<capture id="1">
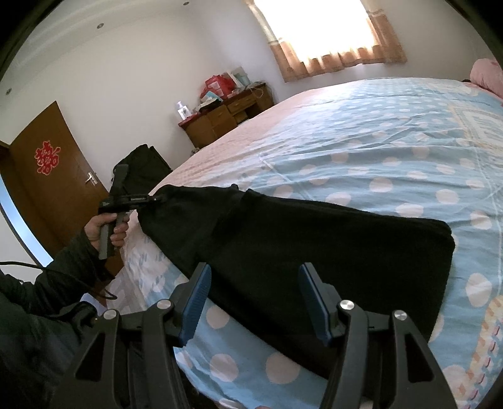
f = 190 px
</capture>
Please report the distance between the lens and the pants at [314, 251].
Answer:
Around 16.8 centimeters
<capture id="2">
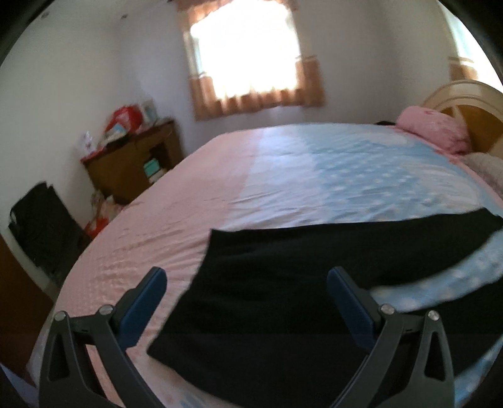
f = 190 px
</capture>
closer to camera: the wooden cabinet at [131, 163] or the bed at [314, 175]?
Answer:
The bed
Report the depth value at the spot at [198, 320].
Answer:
Around 21.5 centimeters
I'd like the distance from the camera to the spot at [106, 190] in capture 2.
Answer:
Around 152.8 centimeters
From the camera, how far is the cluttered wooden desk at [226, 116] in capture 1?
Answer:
Around 203.7 centimeters
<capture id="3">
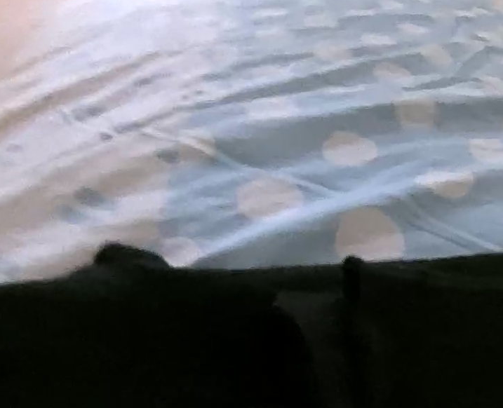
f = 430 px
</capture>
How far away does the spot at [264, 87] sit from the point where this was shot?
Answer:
Around 27.7 centimeters
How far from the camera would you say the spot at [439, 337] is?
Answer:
Around 13.0 centimeters
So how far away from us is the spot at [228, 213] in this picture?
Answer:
Around 19.3 centimeters
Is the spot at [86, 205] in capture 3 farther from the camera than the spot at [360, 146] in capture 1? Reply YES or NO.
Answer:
NO
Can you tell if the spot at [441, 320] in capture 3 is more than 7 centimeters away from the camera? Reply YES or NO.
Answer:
YES
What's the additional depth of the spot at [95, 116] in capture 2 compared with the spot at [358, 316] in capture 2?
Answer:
Around 132.7 centimeters
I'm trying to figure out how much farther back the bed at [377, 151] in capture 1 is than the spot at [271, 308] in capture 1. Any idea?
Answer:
Around 9.8 centimeters
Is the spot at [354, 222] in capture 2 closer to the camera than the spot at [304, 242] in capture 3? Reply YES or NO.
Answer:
NO
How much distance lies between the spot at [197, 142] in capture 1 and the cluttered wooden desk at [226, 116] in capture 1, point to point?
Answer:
Around 50.4 centimeters
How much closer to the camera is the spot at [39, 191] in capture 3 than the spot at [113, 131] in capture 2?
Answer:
135.5 centimeters
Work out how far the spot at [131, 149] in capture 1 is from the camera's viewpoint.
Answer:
Around 186.0 centimeters
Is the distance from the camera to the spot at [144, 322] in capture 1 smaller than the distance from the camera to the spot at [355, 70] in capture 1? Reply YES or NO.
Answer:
YES
